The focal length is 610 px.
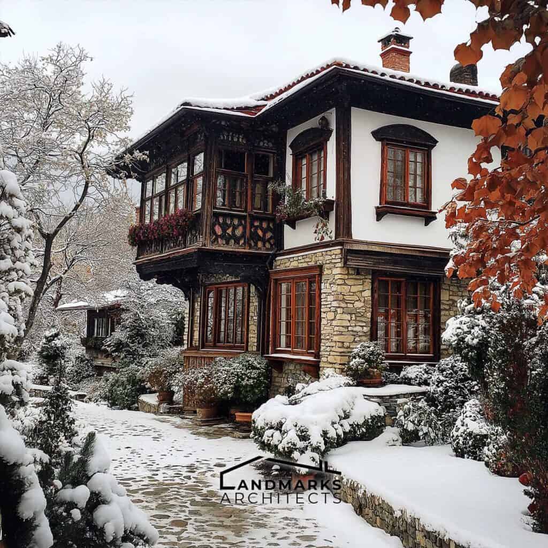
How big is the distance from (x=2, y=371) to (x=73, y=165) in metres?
8.64

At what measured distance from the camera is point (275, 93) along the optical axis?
14.8 metres

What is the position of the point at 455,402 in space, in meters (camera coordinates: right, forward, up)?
(3.08, 10.34, -2.19)

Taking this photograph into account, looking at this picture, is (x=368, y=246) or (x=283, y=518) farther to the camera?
(x=368, y=246)

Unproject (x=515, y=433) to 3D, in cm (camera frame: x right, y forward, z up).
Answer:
(229, 576, -151)

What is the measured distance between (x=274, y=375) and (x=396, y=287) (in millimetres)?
3342

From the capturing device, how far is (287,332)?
43.7 feet

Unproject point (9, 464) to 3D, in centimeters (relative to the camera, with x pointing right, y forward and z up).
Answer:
(-139, 321, -100)

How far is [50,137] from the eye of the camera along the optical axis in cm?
1215

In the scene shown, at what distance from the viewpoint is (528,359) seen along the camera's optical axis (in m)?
5.89

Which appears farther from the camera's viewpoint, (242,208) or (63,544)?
(242,208)

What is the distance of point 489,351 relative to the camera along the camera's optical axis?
6121 mm

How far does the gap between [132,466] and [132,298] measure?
12.3 m

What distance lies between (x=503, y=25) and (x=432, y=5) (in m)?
0.34

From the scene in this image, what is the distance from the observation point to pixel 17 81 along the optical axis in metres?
12.2

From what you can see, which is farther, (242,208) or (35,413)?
(242,208)

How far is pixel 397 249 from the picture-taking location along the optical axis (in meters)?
12.3

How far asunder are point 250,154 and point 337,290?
13.0ft

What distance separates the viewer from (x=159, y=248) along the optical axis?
14867 millimetres

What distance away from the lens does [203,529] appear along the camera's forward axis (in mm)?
6477

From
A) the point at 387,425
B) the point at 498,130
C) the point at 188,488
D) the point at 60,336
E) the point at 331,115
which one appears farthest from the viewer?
the point at 331,115

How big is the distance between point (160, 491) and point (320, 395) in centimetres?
274

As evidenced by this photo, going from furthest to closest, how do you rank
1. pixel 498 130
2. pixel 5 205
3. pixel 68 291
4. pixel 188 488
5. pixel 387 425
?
pixel 68 291, pixel 387 425, pixel 188 488, pixel 5 205, pixel 498 130
